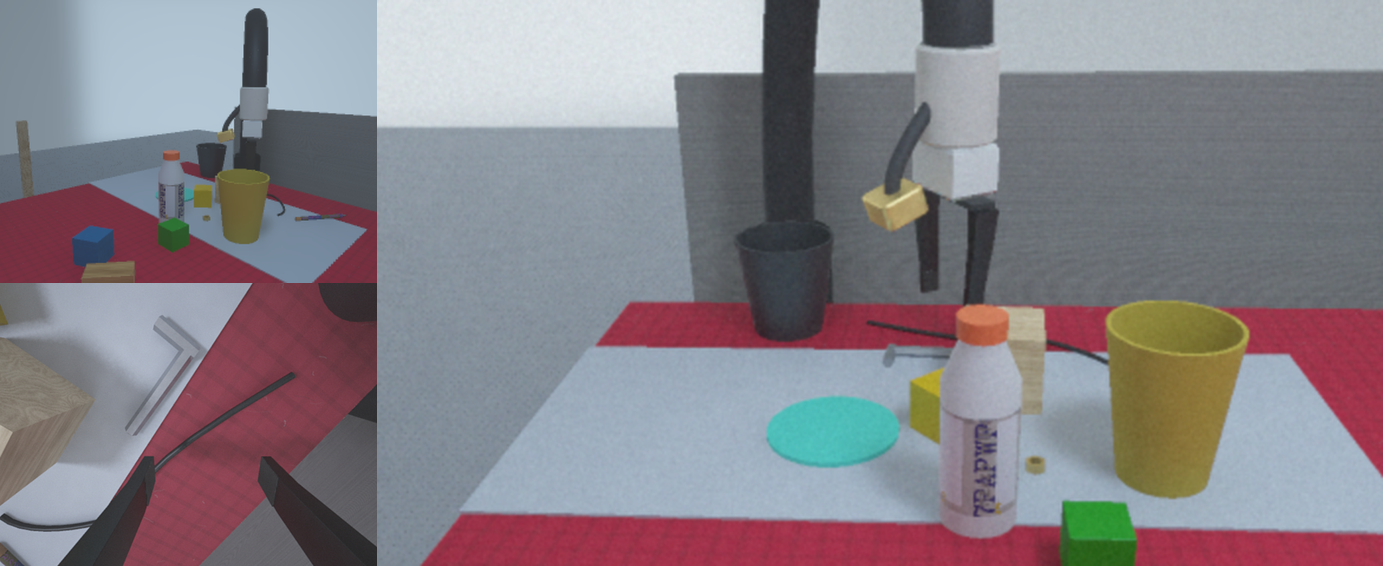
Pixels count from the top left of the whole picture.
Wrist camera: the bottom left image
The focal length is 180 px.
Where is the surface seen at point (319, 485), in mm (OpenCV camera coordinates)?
(288, 134, 393)

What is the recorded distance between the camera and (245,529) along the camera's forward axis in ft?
1.652

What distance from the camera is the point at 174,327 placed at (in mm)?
102

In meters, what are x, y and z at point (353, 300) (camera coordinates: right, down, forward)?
(0.082, -0.061, 0.088)

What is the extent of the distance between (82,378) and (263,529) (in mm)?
518

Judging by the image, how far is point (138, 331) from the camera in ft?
0.353

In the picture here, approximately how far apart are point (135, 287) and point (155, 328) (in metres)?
0.025

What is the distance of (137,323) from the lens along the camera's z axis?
0.349ft

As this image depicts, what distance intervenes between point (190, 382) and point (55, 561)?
207 millimetres

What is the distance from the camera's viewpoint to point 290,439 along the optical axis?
0.440 ft

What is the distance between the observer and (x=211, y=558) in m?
0.556

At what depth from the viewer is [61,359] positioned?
0.112m

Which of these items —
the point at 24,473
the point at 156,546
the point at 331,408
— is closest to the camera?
the point at 24,473

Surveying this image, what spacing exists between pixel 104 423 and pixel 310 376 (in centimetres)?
14.5

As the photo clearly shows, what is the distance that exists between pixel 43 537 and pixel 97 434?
0.116 metres

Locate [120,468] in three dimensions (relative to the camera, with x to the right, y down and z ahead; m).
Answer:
(-0.053, 0.034, 0.138)

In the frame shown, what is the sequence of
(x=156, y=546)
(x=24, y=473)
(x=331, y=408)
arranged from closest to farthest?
(x=24, y=473) < (x=331, y=408) < (x=156, y=546)

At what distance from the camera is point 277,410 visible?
0.127m

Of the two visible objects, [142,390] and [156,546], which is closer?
[142,390]

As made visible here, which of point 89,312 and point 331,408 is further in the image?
point 331,408

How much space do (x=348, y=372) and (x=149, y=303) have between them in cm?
13.5

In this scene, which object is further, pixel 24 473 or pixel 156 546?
pixel 156 546

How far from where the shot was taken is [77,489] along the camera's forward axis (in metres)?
0.143
